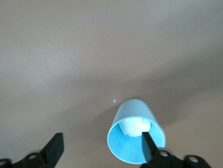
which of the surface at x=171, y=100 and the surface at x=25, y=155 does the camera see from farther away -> That would be the surface at x=25, y=155.
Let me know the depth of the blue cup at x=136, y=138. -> 22.2 cm from the camera.
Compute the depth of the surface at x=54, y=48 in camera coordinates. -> Looks like 23.7 cm.
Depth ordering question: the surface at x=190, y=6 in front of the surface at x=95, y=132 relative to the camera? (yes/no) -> Yes
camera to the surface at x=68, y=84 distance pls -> It's about 25.3 cm away.
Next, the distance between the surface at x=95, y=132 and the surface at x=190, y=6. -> roughly 27.0 cm
